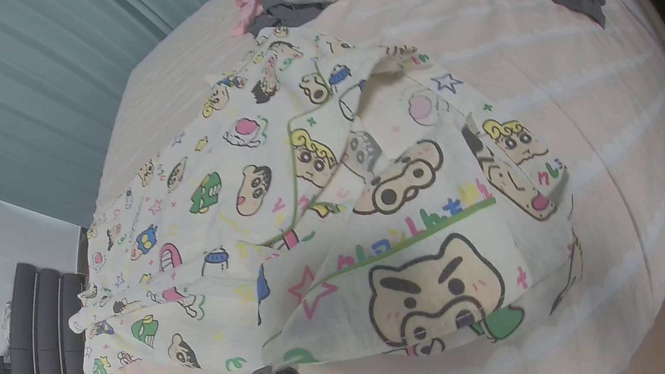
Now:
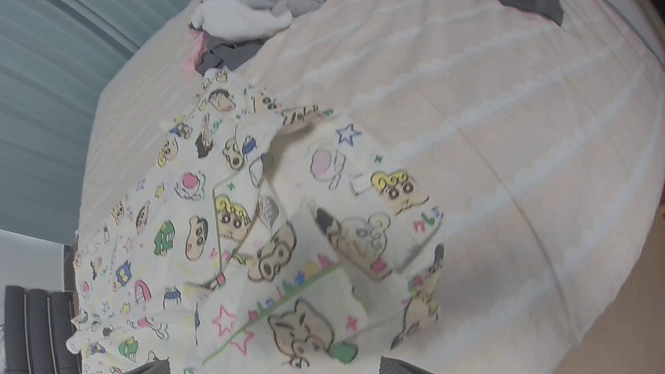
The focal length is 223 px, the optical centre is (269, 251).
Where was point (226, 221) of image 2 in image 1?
[305, 159]
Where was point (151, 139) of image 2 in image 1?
[192, 98]
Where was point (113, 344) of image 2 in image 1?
[125, 323]
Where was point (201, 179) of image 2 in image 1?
[262, 124]
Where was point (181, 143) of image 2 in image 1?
[233, 92]
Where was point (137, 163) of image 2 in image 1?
[173, 123]
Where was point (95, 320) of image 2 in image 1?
[106, 294]
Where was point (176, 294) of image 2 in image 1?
[223, 257]
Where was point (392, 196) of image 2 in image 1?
[510, 146]
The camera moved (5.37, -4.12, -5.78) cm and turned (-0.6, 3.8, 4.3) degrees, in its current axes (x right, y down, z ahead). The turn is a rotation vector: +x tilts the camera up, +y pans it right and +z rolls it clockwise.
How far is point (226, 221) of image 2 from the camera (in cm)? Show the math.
Same point in image 1: (305, 159)
Lens distortion: small
With the camera's turn undone = (305, 159) rotated by (0.6, -3.8, -4.3) degrees = (283, 155)
Shift in y = 155 - 221 = -66 px
Pixels from centre = 155 - 251 = -96 px
Depth = (focal length * move down - pixels from centre * move ahead) / shift = (223 * (-4.12) - (-96) * (-5.78)) / (-66) = (-918.76 - 554.88) / (-66) = -1473.64 / (-66) = 22.3 cm
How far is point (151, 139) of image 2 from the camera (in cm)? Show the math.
Same point in image 1: (192, 98)
Lens distortion: too large to triangulate
Depth ≈ 37.8 cm
